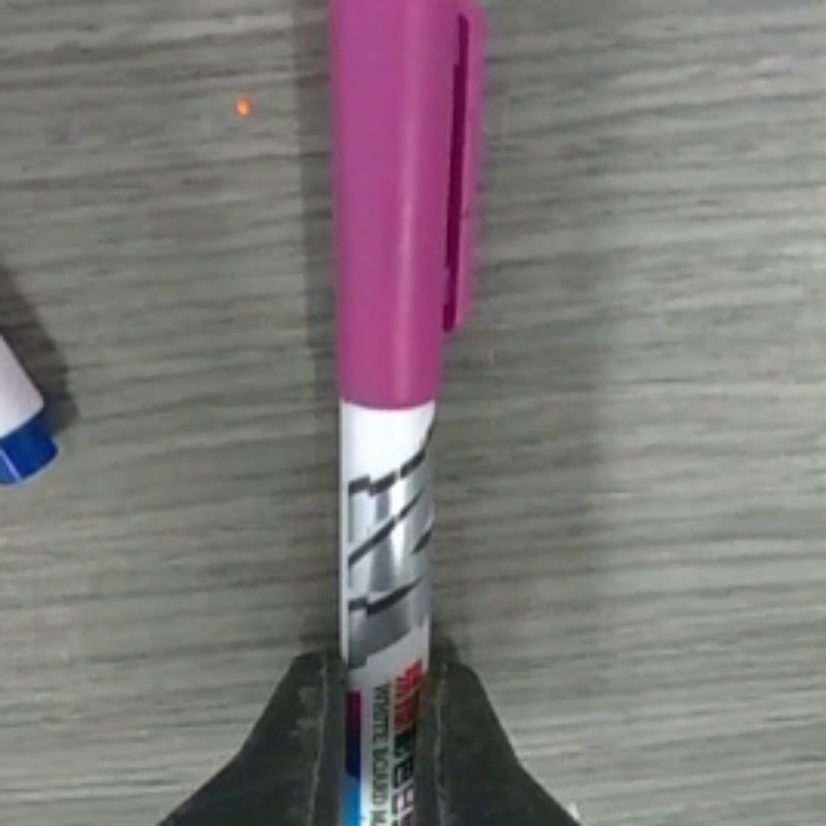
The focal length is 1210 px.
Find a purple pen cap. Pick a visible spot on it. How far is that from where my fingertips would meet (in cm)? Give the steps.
Where the fingertips would meet: pixel (371, 684), depth ≈ 14.9 cm
Purple pen cap: pixel (405, 35), depth ≈ 10.5 cm
Forward = object depth − fingertip depth = 10.5 − 14.9 = -4.4 cm
Right of the fingertips ≈ 0.4 cm
Down from the fingertips ≈ -6.1 cm
Distance = √(forward² + right² + down²) = √((-4.4)² + 0.4² + (-6.1)²) = 7.5 cm
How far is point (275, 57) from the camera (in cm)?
11.6
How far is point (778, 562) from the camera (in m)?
0.14
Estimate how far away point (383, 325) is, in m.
0.12
